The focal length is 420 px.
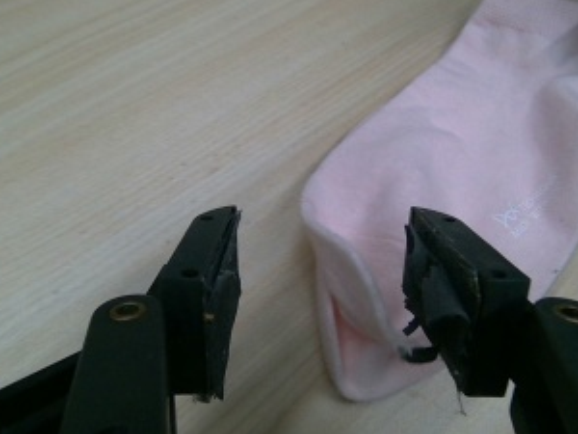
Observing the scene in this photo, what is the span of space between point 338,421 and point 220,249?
0.205 feet

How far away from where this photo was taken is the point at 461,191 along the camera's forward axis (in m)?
0.140

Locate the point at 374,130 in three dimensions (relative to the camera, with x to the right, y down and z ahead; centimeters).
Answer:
(3.1, -3.1, 15.0)

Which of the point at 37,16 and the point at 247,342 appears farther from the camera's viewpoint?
the point at 37,16

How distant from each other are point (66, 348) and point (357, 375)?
0.080 m

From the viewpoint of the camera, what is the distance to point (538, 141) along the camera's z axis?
16.5 centimetres

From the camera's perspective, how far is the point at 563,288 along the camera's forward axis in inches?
5.38

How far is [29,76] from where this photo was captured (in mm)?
147

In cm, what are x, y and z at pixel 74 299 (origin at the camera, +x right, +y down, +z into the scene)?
(-6.0, 2.3, 11.6)

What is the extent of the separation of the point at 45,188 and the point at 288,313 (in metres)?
0.085

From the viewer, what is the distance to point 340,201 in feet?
0.410

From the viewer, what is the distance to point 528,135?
0.166 meters

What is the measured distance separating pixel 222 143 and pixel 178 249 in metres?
0.073

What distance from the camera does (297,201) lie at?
0.141 metres

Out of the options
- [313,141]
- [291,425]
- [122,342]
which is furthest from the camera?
[313,141]

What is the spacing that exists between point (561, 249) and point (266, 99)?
0.389ft

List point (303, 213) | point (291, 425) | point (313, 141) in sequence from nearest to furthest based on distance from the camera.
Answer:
point (291, 425)
point (303, 213)
point (313, 141)

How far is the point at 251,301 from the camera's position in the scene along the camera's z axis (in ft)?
0.406

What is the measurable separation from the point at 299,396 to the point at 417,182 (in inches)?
2.86

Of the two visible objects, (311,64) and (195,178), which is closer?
(195,178)

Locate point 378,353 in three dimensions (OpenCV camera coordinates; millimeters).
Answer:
(24, 37, 113)

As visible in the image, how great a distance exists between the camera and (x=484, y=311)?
69 millimetres

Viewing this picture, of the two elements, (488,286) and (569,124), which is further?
(569,124)
